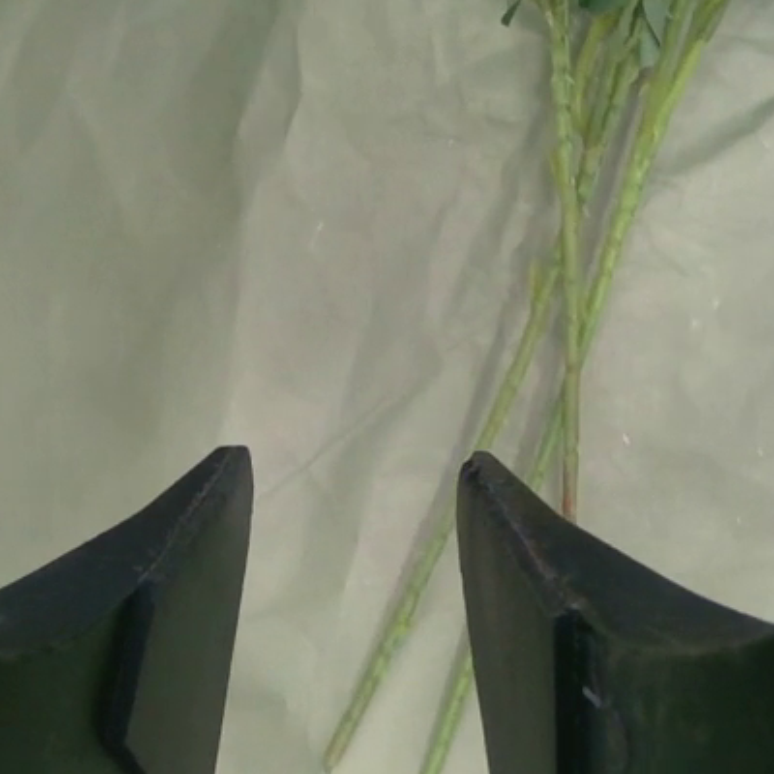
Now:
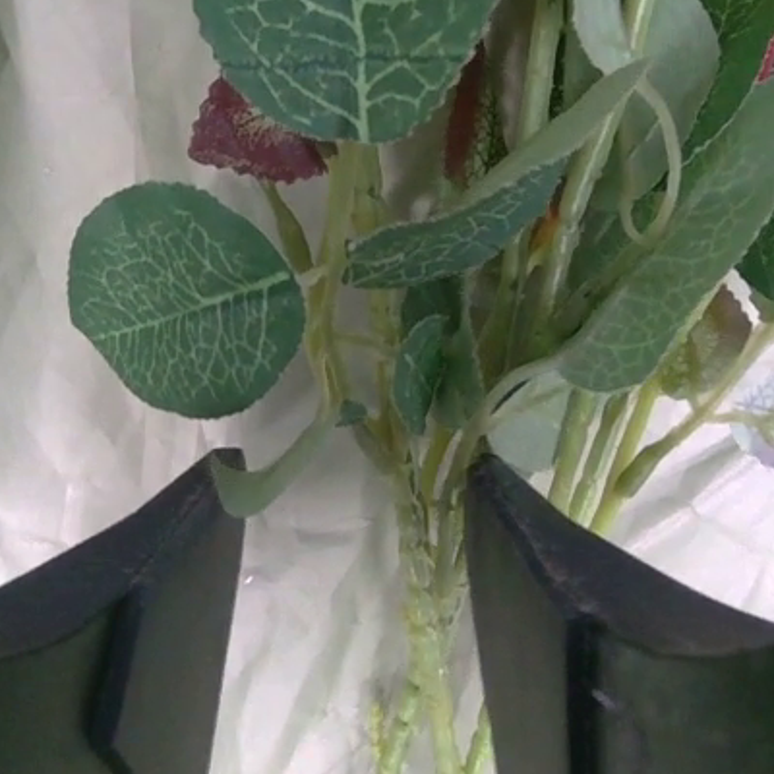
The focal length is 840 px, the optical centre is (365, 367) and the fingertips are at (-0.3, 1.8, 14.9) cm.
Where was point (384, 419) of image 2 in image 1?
out of view
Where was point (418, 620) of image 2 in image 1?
[565, 173]
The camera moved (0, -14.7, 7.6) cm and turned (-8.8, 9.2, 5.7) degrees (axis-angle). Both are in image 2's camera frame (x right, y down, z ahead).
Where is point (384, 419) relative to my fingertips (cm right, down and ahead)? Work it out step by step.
Same point in image 1: out of view, so can't triangulate
Estimated depth: about 13.5 cm
Right of the camera = (x - centre x) * depth / focal length = (384 - 365) * 13.5 / 840 = 0.3 cm
Down from the camera = (y - centre y) * depth / focal length = (419 - 367) * 13.5 / 840 = 0.8 cm
Offset = (right, down, depth) - fingertips = (0.3, 0.8, 13.5) - (-0.3, 1.8, 14.9) = (0.6, -1.0, -1.4) cm
Between the fingers? maybe
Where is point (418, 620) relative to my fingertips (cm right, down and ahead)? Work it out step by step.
Same point in image 1: (565, 173)
Lens distortion: small
Corrected for the turn = (565, 173) rotated by (8.8, -9.2, -5.7) degrees = (406, 24)
Shift in y = 24 - 620 = -596 px
Pixels from centre = 24 - 367 = -343 px
Depth = (focal length * move down - pixels from centre * move ahead) / shift = (840 * (-14.7) - (-343) * 7.6) / (-596) = (-12348 - (-2606.8)) / (-596) = -9741.2 / (-596) = 16.3 cm
Right of the camera = (x - centre x) * depth / focal length = (418 - 365) * 16.3 / 840 = 1.0 cm
Down from the camera = (y - centre y) * depth / focal length = (620 - 367) * 16.3 / 840 = 4.9 cm
Offset = (right, down, depth) - fingertips = (1.0, 4.9, 16.3) - (-0.3, 1.8, 14.9) = (1.3, 3.1, 1.4) cm
Between the fingers? no
